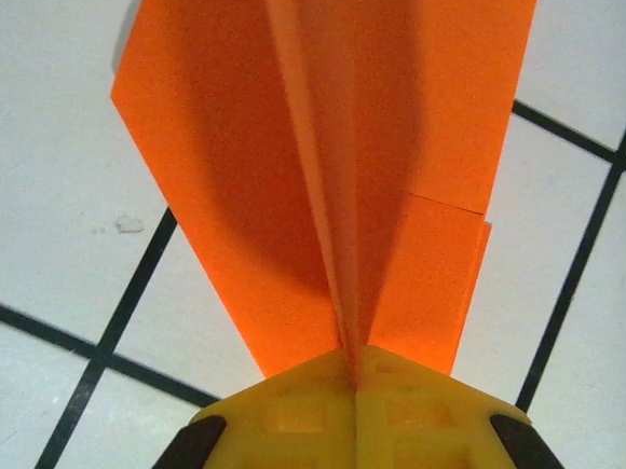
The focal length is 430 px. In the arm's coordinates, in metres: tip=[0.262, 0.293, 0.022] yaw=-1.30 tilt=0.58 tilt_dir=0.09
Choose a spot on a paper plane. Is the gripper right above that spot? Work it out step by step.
Paper plane: at (324, 113)
Going straight down, the gripper lands at: (348, 359)
Offset right in the picture ≈ -0.005 m
Offset up in the picture ≈ 0.061 m
Picture right, in the arm's axes = (cos(yaw), sin(yaw)) = (cos(-1.30), sin(-1.30)) = (0.267, -0.964)
Picture up, in the arm's axes = (-sin(yaw), cos(yaw)) = (0.964, 0.267)
Move = offset right × picture right + offset up × picture up = -0.005 × (0.267, -0.964) + 0.061 × (0.964, 0.267) = (0.057, 0.021) m
New position = tip + move = (0.262, 0.293) + (0.057, 0.021) = (0.319, 0.314) m
Length of the move = √(0.057² + 0.021²) = 0.061 m
Lined up (within 0.02 m)? 0.061 ≥ 0.02, so no
